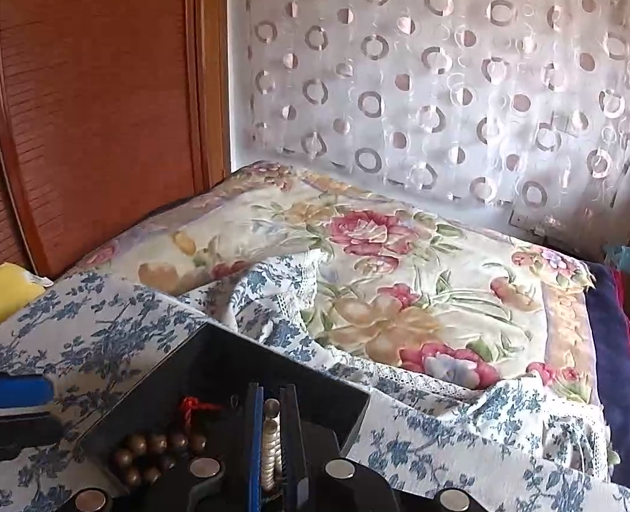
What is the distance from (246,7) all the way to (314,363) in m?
2.113

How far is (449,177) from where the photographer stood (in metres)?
1.889

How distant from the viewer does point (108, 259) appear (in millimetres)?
782

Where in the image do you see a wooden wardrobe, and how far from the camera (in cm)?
(5, 82), 54.1 cm

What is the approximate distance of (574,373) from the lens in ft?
2.188

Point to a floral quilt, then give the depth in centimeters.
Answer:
[398,274], 94.3 centimeters

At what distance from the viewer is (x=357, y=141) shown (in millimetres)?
2009

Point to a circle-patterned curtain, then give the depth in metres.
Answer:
(451,59), 1.582 metres

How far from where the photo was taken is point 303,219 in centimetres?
116.9

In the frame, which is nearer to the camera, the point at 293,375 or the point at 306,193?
the point at 293,375

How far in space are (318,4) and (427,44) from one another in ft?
2.047

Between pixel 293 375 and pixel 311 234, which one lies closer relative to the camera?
pixel 293 375

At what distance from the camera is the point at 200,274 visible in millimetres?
854

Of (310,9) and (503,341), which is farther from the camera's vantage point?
(310,9)

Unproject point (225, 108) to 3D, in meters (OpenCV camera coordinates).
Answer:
(-0.539, -0.951, 2.156)

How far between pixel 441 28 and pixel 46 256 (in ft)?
6.322

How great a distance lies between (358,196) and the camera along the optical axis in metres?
1.339

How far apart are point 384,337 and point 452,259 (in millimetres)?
441

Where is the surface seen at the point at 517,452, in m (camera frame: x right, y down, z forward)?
(0.166, 0.145, 0.227)

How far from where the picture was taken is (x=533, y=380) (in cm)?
54.3
